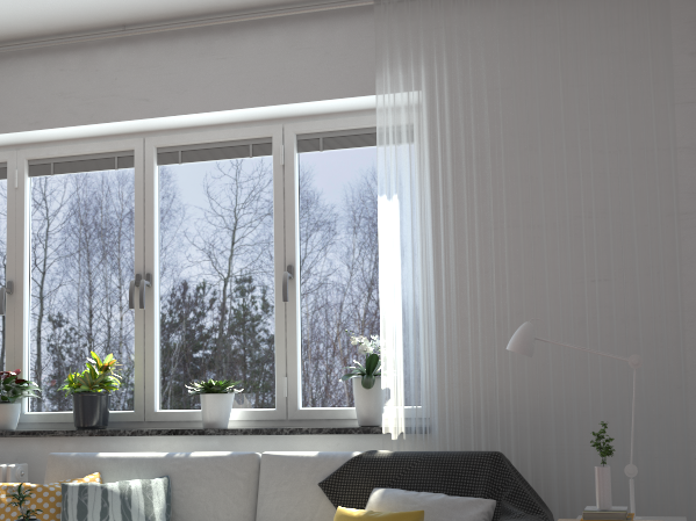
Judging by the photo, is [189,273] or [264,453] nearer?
[264,453]

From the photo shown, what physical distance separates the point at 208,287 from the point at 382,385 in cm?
115

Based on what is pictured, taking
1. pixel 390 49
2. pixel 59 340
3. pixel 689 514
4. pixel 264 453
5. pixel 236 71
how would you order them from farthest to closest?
pixel 59 340 > pixel 236 71 > pixel 390 49 > pixel 264 453 > pixel 689 514

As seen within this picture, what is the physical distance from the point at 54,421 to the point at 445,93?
2.60m

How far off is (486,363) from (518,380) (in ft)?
0.53

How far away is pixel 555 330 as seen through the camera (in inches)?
169

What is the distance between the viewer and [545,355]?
430 centimetres

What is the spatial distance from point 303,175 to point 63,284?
1425 millimetres

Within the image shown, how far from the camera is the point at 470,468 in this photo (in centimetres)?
407

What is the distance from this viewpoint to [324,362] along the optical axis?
4939 mm

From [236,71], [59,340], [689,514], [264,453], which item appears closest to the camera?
[689,514]

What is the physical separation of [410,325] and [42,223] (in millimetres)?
2191

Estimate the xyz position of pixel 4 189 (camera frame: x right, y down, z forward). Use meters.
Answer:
(-1.85, -0.38, 5.59)

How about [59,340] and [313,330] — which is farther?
[59,340]

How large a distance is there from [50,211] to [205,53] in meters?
1.24

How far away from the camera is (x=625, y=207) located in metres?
4.27

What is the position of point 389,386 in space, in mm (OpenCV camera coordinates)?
(184, 557, 4505)

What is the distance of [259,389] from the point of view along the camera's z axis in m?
5.02

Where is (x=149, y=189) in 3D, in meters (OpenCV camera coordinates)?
(-1.01, -0.36, 5.28)

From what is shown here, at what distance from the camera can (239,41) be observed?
16.3 ft

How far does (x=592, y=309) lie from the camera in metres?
4.26

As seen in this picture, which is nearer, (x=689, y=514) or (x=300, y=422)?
(x=689, y=514)

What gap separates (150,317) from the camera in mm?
5199
